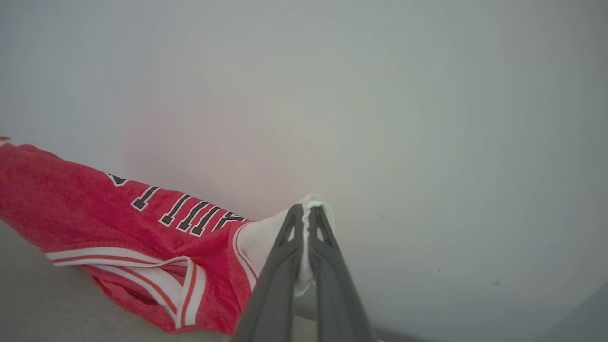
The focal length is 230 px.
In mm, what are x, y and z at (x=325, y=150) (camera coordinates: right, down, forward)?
(19, -17, 214)

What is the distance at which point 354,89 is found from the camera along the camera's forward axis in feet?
0.657

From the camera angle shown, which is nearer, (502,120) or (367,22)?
(502,120)

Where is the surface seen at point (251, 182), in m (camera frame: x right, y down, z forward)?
(-0.058, 0.014, 0.267)

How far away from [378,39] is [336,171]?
125 millimetres

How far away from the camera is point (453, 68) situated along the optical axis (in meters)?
0.192

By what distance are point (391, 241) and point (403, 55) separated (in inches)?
7.20

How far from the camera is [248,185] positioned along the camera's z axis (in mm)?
271

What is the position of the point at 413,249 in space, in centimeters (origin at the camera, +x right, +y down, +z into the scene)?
(11.7, 8.6, 25.1)

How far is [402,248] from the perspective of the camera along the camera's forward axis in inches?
10.03

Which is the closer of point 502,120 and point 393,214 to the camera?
point 502,120

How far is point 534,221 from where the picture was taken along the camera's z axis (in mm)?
205

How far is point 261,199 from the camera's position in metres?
0.266

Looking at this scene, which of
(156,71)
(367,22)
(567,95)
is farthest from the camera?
(156,71)

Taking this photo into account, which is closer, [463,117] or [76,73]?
[463,117]

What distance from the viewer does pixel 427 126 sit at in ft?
0.606

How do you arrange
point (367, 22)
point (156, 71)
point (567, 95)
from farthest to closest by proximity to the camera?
point (156, 71) > point (367, 22) > point (567, 95)

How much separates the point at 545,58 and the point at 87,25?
47.7 centimetres

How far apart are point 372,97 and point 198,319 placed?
0.235 m

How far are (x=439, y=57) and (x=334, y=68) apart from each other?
0.289ft

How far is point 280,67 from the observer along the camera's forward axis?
0.213m

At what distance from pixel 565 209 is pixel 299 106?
251mm

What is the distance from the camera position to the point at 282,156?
0.231 m
